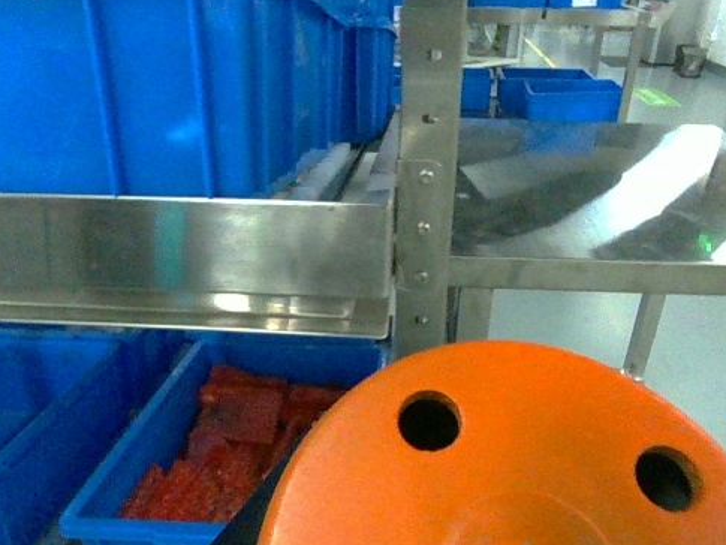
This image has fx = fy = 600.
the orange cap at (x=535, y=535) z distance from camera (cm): 7.2
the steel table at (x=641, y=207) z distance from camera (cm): 77.3
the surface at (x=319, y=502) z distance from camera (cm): 7.6
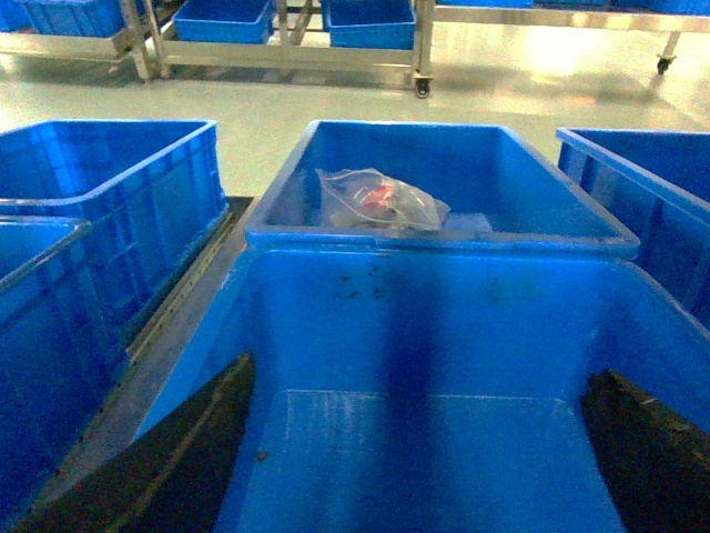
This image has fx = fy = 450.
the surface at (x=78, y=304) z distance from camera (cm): 39.1
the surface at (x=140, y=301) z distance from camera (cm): 54.0
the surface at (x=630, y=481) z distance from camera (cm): 8.4
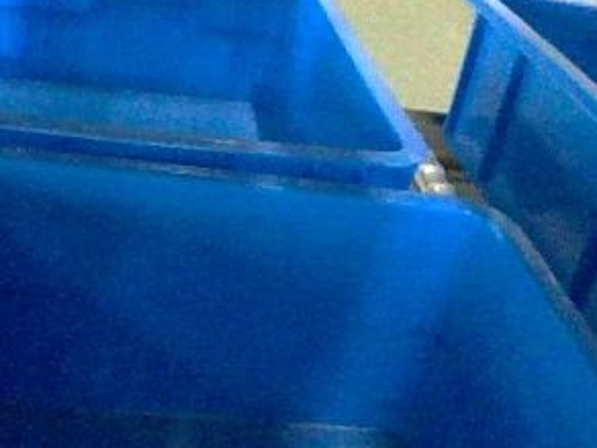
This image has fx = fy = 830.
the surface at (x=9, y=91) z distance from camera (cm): 77.3
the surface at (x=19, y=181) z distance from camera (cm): 38.4
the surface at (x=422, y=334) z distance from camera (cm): 46.5
